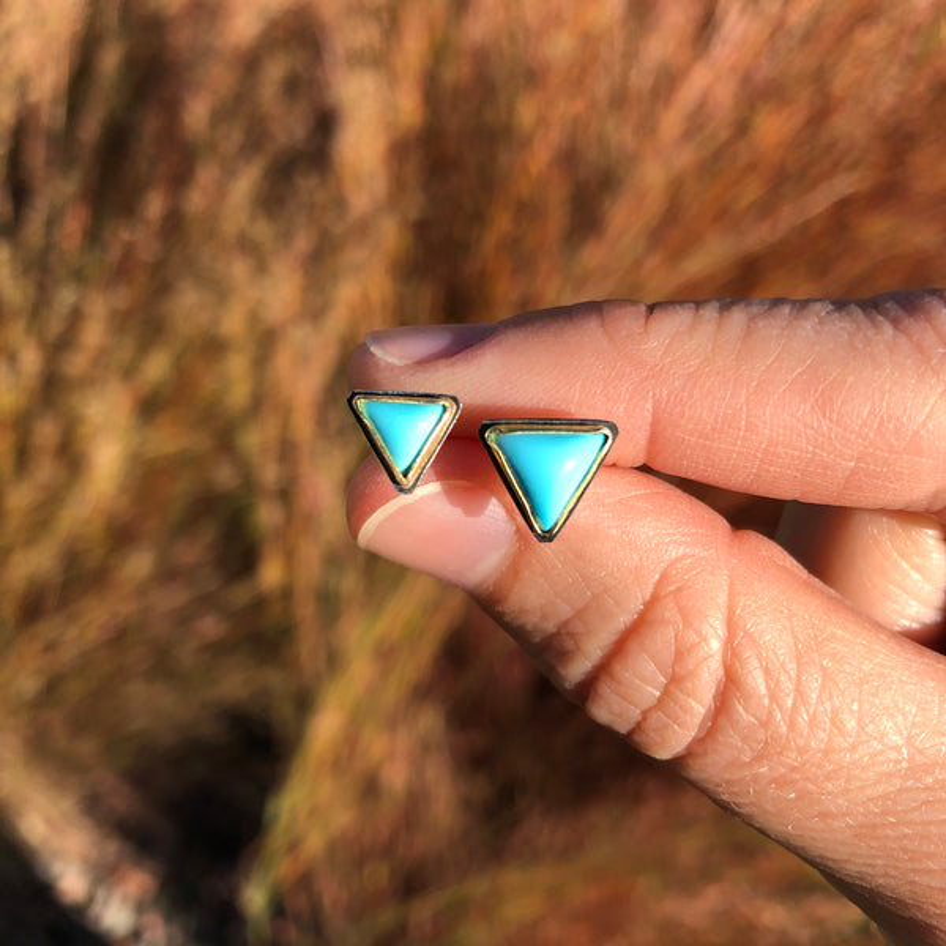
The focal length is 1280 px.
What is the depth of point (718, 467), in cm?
11.6
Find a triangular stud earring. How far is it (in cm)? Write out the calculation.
Position in the image: (547, 465)
Opposite edges: (506, 487), (617, 428)
Size in pixels = sqrt((617 - 506)^2 + (487 - 428)^2) = 126 px
Real size: about 1.0 cm
Distance from the camera = focal length * real size / size in pixels = 1280 * 1.0 / 126 = 10.2 cm
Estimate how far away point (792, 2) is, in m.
0.137
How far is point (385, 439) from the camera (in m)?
0.104
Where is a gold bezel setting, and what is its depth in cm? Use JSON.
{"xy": [543, 428], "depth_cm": 10.2}
